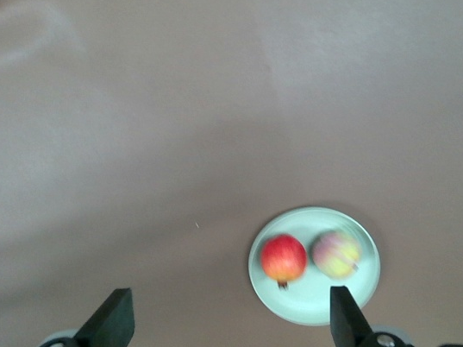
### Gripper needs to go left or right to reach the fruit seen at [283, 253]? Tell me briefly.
Easy: right.

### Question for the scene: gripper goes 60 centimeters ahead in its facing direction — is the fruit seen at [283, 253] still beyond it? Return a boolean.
false

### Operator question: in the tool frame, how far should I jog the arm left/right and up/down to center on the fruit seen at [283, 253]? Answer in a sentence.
It's 6.1 centimeters to the right and 11.5 centimeters down.

